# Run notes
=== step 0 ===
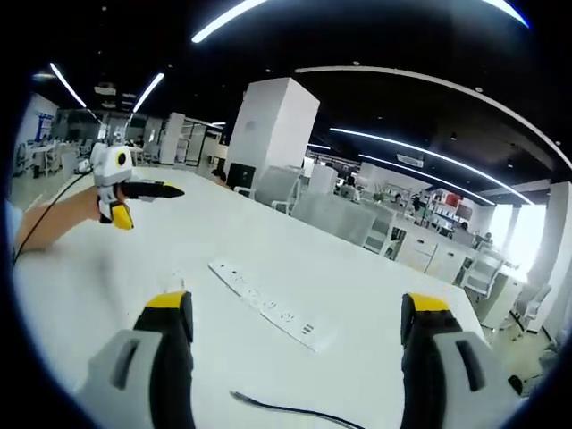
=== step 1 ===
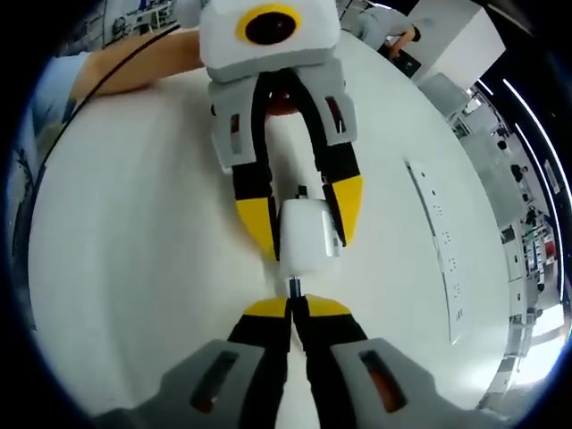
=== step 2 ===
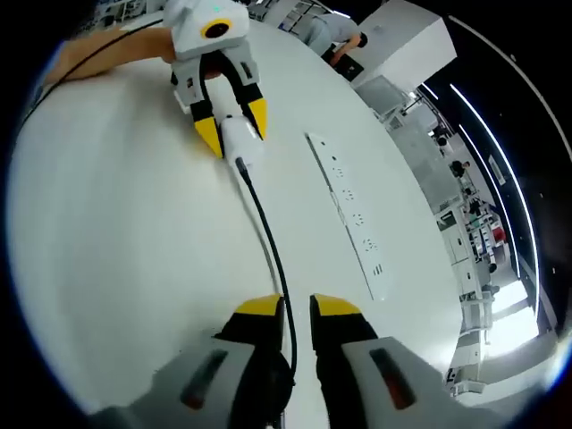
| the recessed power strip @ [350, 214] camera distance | 0.27 metres |
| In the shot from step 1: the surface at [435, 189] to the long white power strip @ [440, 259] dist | 0.13 metres |
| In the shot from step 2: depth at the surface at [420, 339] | 0.26 metres |
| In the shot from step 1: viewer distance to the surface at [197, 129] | 0.16 metres |
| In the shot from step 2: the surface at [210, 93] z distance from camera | 0.23 metres |
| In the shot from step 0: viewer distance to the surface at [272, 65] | 2.53 metres |
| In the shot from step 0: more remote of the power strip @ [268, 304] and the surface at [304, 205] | the surface at [304, 205] |
